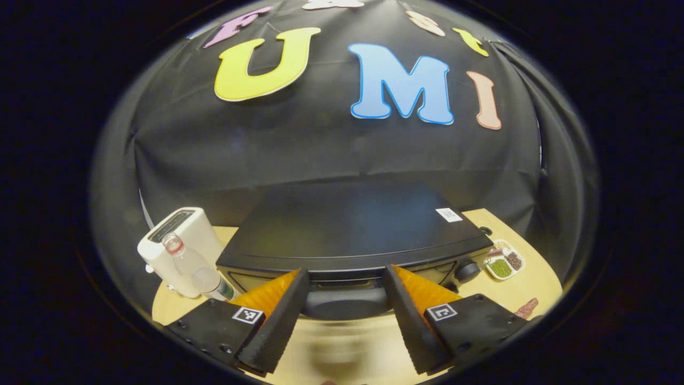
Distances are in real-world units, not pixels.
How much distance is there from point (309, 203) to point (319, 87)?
0.353 metres

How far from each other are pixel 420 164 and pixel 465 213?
1.082 ft

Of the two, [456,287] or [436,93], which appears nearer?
[456,287]

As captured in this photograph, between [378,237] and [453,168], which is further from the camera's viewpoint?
[453,168]

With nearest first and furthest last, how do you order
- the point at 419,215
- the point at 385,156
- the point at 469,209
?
the point at 419,215, the point at 385,156, the point at 469,209

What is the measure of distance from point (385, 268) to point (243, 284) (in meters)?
0.167

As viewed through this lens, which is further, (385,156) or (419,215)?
(385,156)

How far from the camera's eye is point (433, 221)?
0.204 m

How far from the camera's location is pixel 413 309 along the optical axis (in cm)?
7.1

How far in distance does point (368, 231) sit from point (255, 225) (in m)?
0.153

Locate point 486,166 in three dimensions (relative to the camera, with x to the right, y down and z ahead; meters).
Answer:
(0.595, -0.139, 0.509)

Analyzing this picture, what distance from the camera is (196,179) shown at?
1.347ft

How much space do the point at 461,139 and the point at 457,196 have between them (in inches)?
9.85

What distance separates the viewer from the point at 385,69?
1.152ft

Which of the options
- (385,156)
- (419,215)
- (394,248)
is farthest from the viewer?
(385,156)

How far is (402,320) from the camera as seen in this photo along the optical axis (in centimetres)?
7.4

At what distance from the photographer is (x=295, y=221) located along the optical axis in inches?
8.80

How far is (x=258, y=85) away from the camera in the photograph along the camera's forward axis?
1.066ft

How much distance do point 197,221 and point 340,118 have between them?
473 mm

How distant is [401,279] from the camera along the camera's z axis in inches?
4.43

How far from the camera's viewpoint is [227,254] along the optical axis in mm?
153

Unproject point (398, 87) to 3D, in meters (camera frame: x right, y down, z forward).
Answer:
(0.163, -0.359, 0.383)

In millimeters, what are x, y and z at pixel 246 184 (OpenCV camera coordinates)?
(-289, -39, 456)
